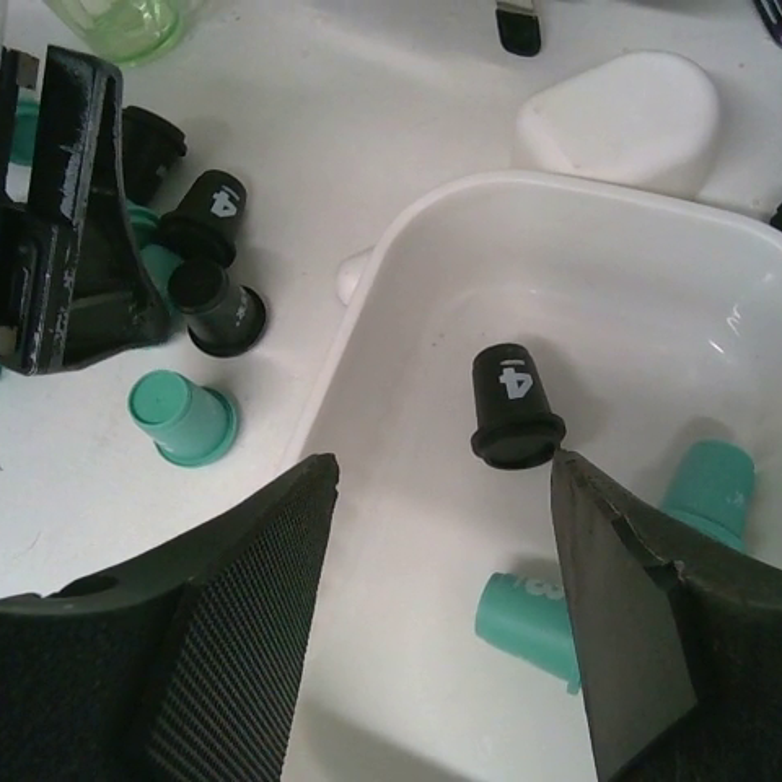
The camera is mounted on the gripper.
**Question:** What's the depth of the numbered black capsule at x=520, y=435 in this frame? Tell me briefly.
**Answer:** Its depth is about 23.5 centimeters.

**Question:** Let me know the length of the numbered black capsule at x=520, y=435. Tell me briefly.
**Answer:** Roughly 4.8 centimeters at its longest.

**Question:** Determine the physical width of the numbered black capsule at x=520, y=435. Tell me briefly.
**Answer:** Something like 2.8 centimeters.

